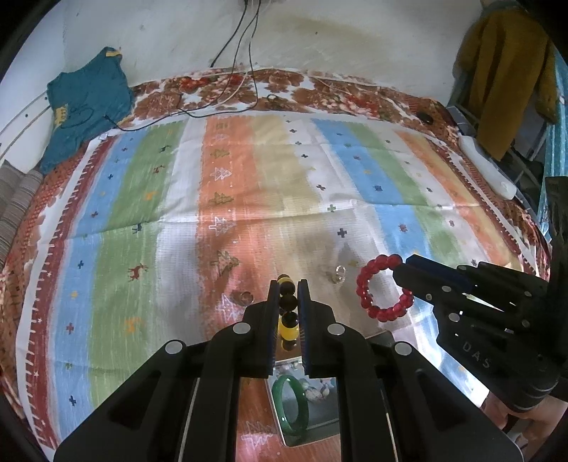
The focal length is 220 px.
1. Camera distance of pixel (x=126, y=301)?
A: 954 mm B: 232 mm C: 470 mm
B: 232 mm
2. Report the depth value at pixel (x=379, y=183).
A: 660 mm B: 464 mm
B: 464 mm
3. Any idea how far pixel (x=126, y=301) is from pixel (x=388, y=240)?
A: 173 mm B: 273 mm C: 681 mm D: 431 mm
D: 431 mm
4. What depth does the camera see pixel (x=336, y=205) at?
A: 218 mm B: 391 mm C: 122 mm
B: 391 mm
5. Order pixel (x=356, y=234) and pixel (x=120, y=321) by distance to the camera: which is closest?
A: pixel (x=356, y=234) B: pixel (x=120, y=321)
B: pixel (x=120, y=321)
6. Distance of pixel (x=115, y=322) from the lens?
A: 210 mm B: 335 mm
A: 210 mm
7. What's the camera's distance to pixel (x=388, y=240)?
A: 761 mm B: 525 mm C: 362 mm
C: 362 mm
